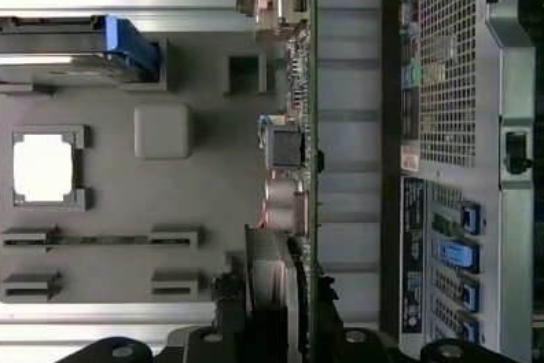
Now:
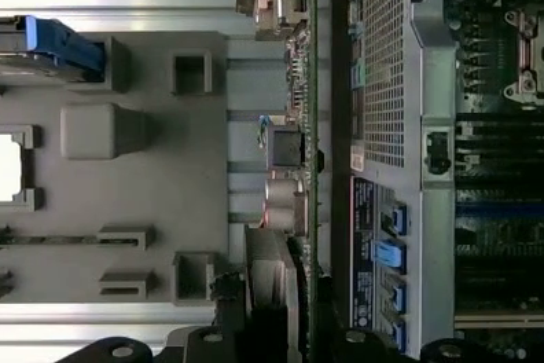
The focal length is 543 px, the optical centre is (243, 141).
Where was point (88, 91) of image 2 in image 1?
[143, 91]
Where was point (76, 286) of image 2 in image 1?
[125, 286]
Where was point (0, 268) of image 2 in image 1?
[50, 269]
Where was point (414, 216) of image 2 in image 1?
[490, 216]
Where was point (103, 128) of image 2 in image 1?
[178, 128]
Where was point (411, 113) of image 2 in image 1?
[486, 113]
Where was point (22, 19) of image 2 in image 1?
[100, 20]
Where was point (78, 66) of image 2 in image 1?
[140, 66]
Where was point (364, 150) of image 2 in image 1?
[419, 150]
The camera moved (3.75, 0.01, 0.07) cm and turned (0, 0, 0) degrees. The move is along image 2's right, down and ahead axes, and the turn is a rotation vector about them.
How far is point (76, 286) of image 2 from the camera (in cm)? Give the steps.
Match in image 1: (125, 286)
Lens distortion: small
Without the rotation = (125, 286) rotated by (0, 0, 0) degrees = (125, 286)
Parallax in x = 125 - 76 = 49 px
Pixels from centre = 125 - 243 = -118 px
Depth = (focal length * move right - pixels from centre * move ahead) / parallax = (543 * 3.75 - (-118) * 0.07) / 49 = (2036.25 - (-8.26)) / 49 = 2044.51 / 49 = 41.7 cm
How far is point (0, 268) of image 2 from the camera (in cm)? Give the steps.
Match in image 1: (50, 269)
Lens distortion: small
Without the rotation = (50, 269) rotated by (0, 0, 0) degrees = (50, 269)
Parallax in x = 50 - 0 = 50 px
Pixels from centre = 50 - 243 = -193 px
Depth = (focal length * move right - pixels from centre * move ahead) / parallax = (543 * 3.75 - (-193) * 0.07) / 50 = (2036.25 - (-13.51)) / 50 = 2049.76 / 50 = 41.0 cm
